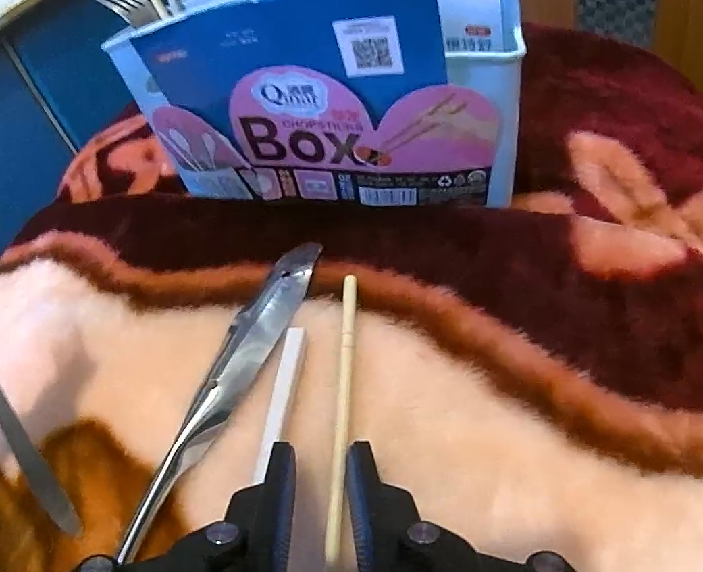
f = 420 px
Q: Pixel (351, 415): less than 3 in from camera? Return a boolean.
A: False
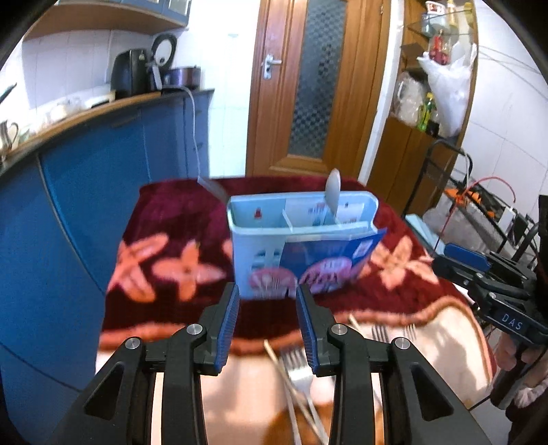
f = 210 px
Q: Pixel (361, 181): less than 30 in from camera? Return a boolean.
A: False
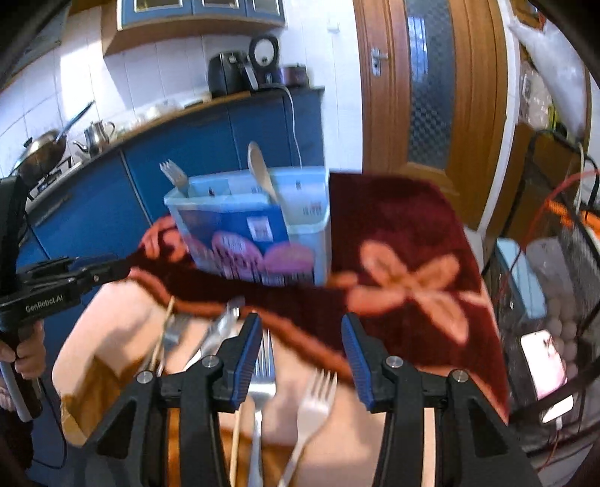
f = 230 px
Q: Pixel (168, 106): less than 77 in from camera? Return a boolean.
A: True
